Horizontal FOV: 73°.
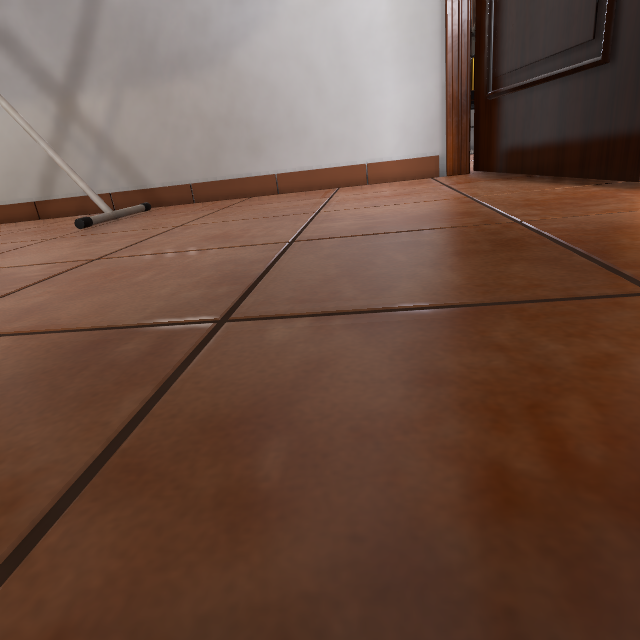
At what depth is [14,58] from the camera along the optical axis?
58.60 inches

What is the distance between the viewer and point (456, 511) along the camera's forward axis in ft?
0.469

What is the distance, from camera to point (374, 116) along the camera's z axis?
1427 mm

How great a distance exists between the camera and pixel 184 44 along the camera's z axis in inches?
55.64

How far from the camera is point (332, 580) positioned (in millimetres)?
125

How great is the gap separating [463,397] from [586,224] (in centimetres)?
43.9

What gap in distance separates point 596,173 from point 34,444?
1008 mm

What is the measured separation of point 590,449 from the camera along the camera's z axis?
0.163m

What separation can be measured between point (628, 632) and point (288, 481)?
0.349ft

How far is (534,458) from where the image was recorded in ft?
0.532

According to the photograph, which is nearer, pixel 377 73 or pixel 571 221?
pixel 571 221

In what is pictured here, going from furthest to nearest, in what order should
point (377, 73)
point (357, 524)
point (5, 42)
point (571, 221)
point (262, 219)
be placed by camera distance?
point (5, 42) > point (377, 73) > point (262, 219) > point (571, 221) > point (357, 524)

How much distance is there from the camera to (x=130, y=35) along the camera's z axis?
142.2 cm

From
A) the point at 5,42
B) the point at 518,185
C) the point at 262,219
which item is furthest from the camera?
the point at 5,42

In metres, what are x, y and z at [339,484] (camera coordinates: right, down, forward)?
(0.007, 0.061, 0.161)

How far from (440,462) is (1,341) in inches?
14.44

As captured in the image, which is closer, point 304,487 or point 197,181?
point 304,487

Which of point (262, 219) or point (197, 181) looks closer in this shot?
point (262, 219)

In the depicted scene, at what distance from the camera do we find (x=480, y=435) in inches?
7.01

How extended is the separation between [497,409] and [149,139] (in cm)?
165.3

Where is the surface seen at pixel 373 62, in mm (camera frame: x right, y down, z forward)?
(169, -815, 1371)

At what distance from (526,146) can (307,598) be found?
1.230 metres

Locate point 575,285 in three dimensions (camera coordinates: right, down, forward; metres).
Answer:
(0.196, -0.026, 0.332)
